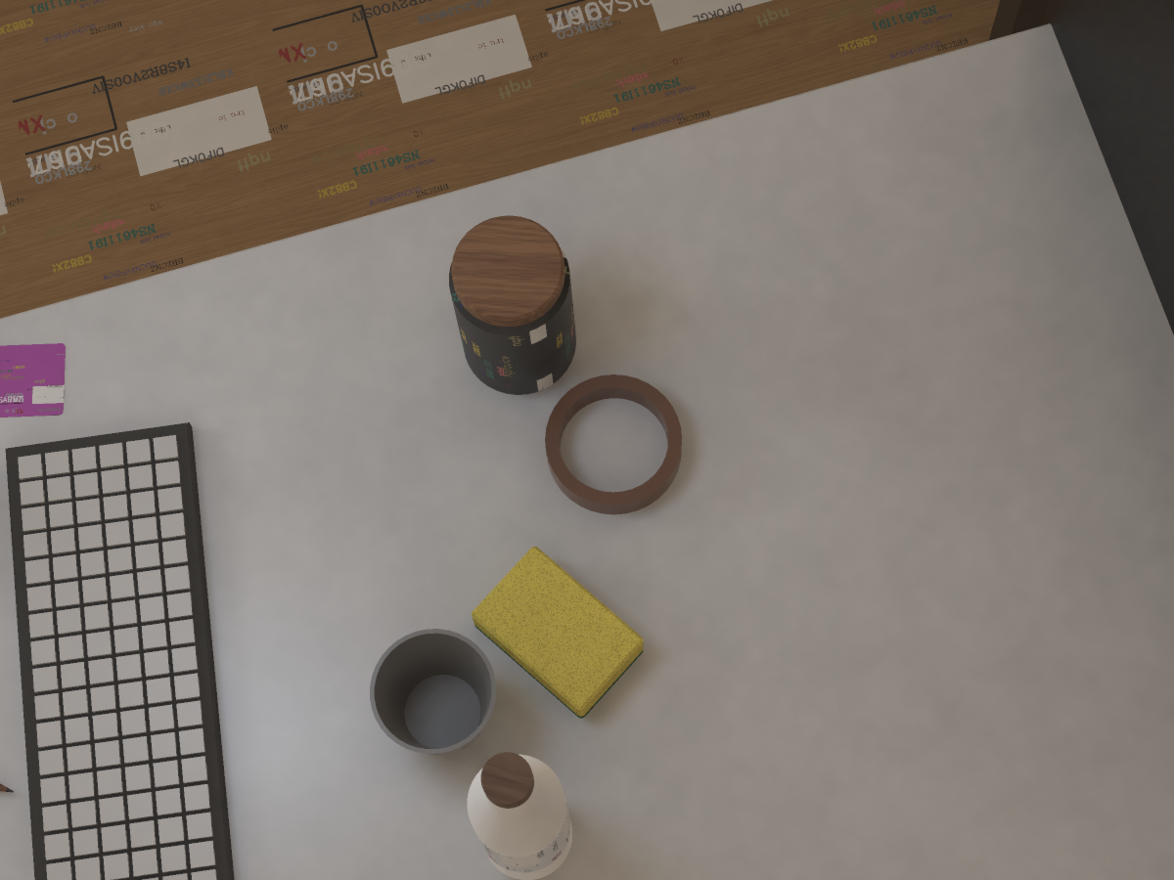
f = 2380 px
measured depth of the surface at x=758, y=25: 2.77 meters
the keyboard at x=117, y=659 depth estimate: 1.61 meters
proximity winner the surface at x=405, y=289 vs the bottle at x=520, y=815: the bottle at x=520, y=815
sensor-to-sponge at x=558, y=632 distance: 1.59 meters
